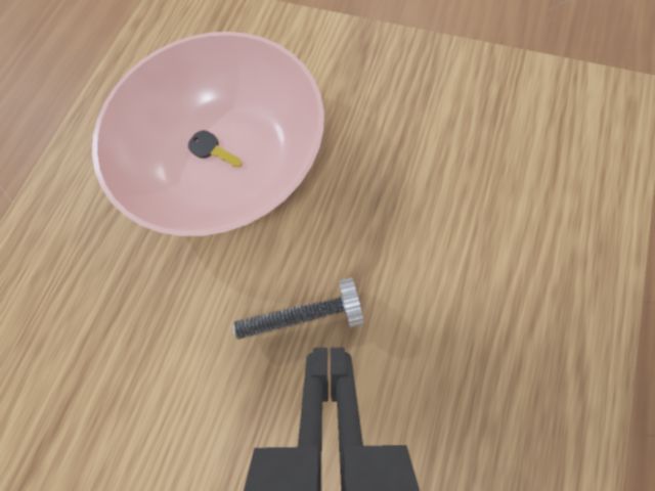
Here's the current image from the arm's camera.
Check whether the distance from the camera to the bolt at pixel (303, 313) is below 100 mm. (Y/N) N
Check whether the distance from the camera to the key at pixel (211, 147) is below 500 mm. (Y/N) Y
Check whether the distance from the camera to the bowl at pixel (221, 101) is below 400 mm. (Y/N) Y
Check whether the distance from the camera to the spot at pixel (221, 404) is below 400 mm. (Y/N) Y
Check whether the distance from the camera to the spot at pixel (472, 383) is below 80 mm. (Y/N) N
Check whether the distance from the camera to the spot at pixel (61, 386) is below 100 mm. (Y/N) N
